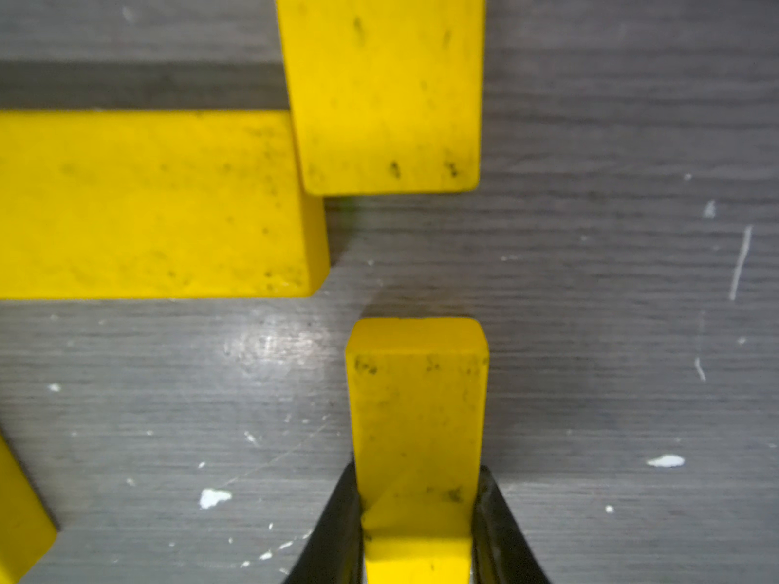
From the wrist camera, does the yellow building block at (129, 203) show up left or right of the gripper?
Left.

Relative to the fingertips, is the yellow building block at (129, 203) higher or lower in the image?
Higher.

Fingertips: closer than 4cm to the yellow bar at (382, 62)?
Nope

